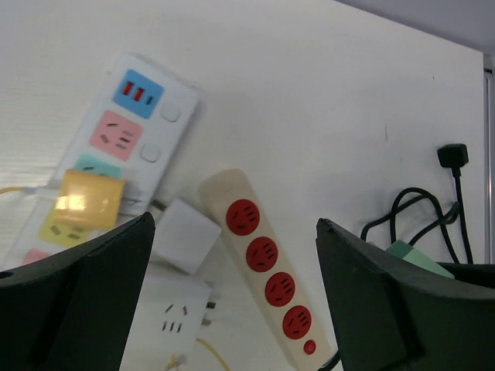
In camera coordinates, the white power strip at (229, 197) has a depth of 30.1cm.
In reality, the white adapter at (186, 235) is 5.6cm wide.
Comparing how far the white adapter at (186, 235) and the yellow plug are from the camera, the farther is the white adapter.
